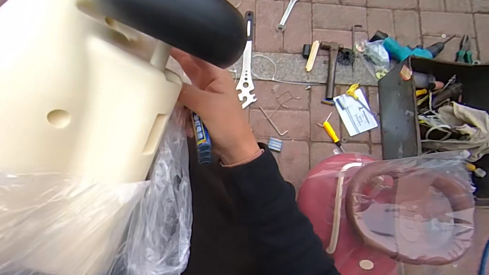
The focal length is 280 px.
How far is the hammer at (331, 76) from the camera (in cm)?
91.1
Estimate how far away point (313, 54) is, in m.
0.920
